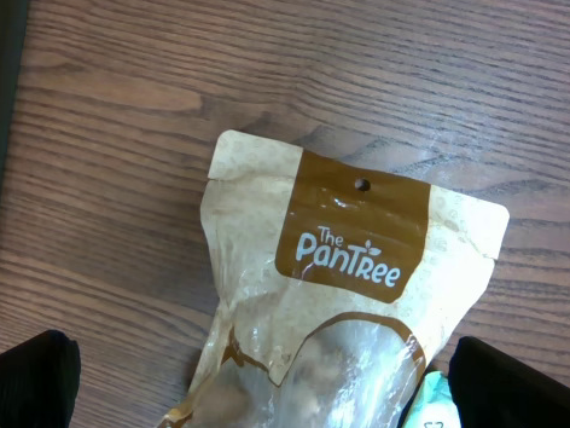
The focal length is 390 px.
Prompt: Which is nearer to us in this shot, the point at <164, 310> or the point at <269, 307>? Answer in a sentence.
Response: From the camera's viewpoint, the closer of the point at <164, 310> and the point at <269, 307> is the point at <269, 307>.

Prompt: Estimate the distance that separates the point at <269, 307> and the point at <367, 386>. Answer in a sentence.
Response: The real-world distance between the point at <269, 307> and the point at <367, 386> is approximately 7.1 centimetres.

Prompt: If I'm looking through this camera, how far away is the point at <313, 181>? Answer in a sentence.
Response: The point at <313, 181> sits 19.5 centimetres from the camera.

Prompt: How far into the scene is the point at <344, 383>, counting from the camera? Answer in a sentence.
Response: In camera coordinates, the point at <344, 383> has a depth of 20.4 centimetres.

Prompt: How far apart, point to point, are the point at <465, 183> and the point at <344, 383>? Answer in a sentence.
Response: The estimated distance from the point at <344, 383> to the point at <465, 183> is 12.2 centimetres.

Prompt: Taking 10 centimetres as the threshold, is the point at <367, 386> beyond it from the camera?
Response: yes

Prompt: Depth of the point at <211, 212> from the viewer? Answer in a sentence.
Response: Measured from the camera, the point at <211, 212> is 19.4 centimetres away.

Prompt: From where this photo was taken, how far away is the point at <465, 183>? Answer in a sentence.
Response: By my estimate, the point at <465, 183> is 21.2 centimetres from the camera.

